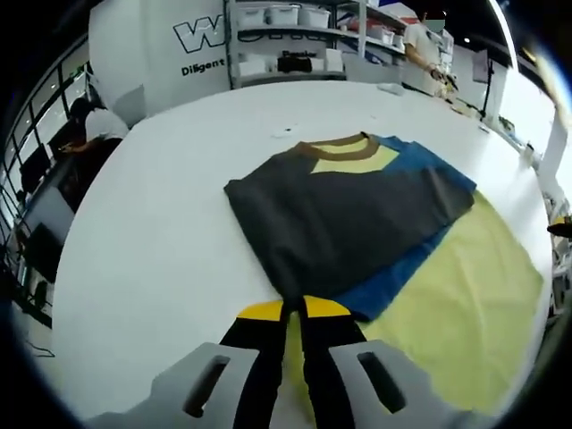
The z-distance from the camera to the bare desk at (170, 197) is 0.207 m.
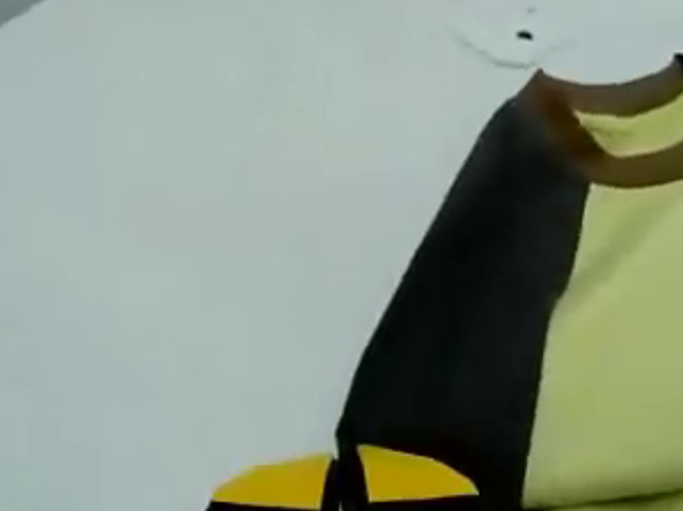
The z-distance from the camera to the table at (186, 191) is 0.217 m.
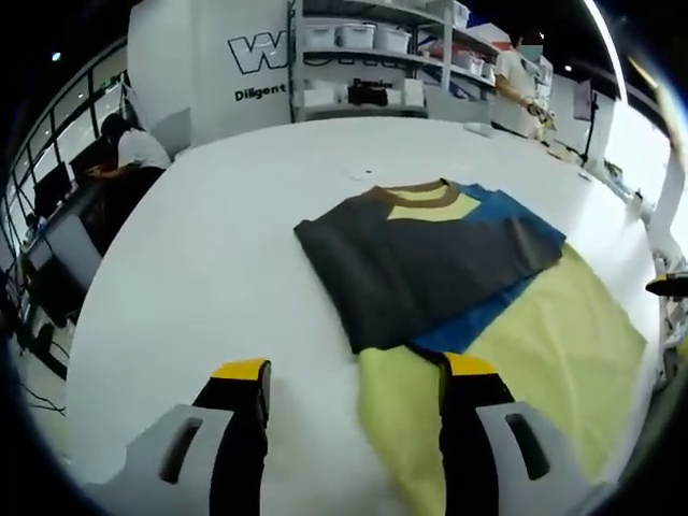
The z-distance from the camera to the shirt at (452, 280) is 0.178 m.
